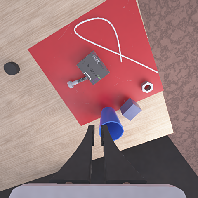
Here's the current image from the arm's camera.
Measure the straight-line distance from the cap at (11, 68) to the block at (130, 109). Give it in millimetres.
I'd say 379 millimetres.
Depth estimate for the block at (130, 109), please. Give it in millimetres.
Somewhere near 407 millimetres.
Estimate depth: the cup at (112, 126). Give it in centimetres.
Approximately 43.3 centimetres.
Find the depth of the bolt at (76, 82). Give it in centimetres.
I'd say 39.7 centimetres.
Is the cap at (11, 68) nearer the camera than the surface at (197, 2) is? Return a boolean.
true
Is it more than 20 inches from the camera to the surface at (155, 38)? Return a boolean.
true
